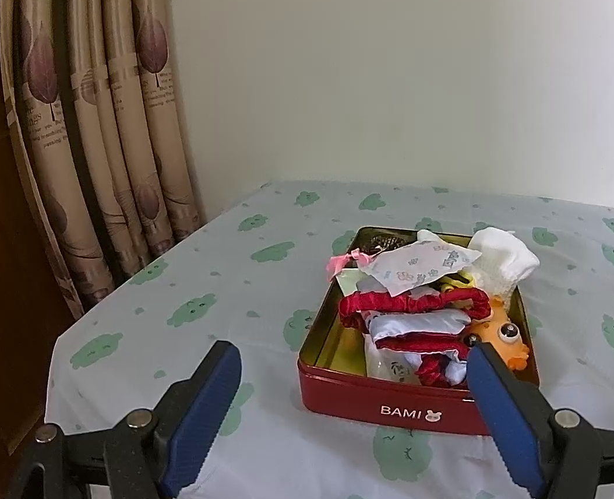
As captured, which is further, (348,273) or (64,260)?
(64,260)

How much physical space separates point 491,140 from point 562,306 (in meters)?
0.37

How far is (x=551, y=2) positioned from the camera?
39.7 centimetres

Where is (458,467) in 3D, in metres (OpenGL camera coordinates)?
(0.101, -0.153, -0.200)

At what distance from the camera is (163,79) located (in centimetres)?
73.5

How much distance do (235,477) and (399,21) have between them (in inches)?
27.19

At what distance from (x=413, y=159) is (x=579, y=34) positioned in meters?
0.42

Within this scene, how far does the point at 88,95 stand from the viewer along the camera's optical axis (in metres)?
0.59

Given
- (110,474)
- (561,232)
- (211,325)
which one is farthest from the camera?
(561,232)

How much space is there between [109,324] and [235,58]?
0.60m

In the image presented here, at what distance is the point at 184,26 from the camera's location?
2.302 ft

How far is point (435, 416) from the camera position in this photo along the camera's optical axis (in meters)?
0.22

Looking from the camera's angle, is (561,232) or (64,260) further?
(64,260)

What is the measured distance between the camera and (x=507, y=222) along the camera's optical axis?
1.710 ft

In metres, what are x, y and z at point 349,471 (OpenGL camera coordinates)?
(0.025, -0.151, -0.209)

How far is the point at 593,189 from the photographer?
1.717ft

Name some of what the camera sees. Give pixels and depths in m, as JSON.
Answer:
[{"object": "orange big-eyed toy", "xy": [505, 339], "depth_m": 0.229}, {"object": "red scrunchie", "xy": [412, 304], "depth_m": 0.250}, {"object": "white sock", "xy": [505, 260], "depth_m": 0.301}, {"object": "printed white pouch", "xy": [417, 269], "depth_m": 0.283}, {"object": "red BAMI tin", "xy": [406, 412], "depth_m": 0.230}]

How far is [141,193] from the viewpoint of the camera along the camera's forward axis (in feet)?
2.57
